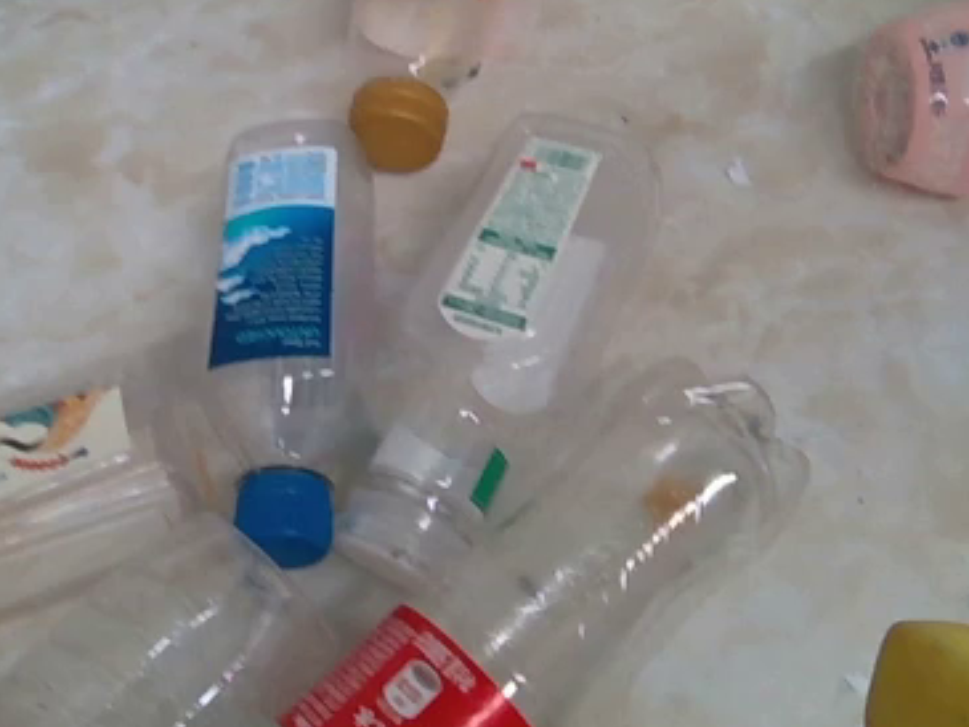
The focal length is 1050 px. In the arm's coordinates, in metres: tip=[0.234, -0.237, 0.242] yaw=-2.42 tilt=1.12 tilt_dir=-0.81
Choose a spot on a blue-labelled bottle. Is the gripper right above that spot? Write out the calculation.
Blue-labelled bottle: pixel (277, 266)
Where the gripper would land: below the picture
Offset right in the picture ≈ -0.050 m
Offset up in the picture ≈ 0.189 m
Picture right, in the arm's axes = (cos(yaw), sin(yaw)) = (cos(-2.42), sin(-2.42)) = (-0.751, -0.661)
Picture up, in the arm's axes = (-sin(yaw), cos(yaw)) = (0.661, -0.751)
Move = offset right · picture right + offset up · picture up = -0.050 · (-0.751, -0.661) + 0.189 · (0.661, -0.751) = (0.162, -0.109) m
Goal = tip + move = (0.234, -0.237) + (0.162, -0.109) = (0.396, -0.346) m
Distance to move = √(0.162² + (-0.109)²) = 0.195 m
Lined up (within 0.02 m)? 0.195 ≥ 0.02, so no
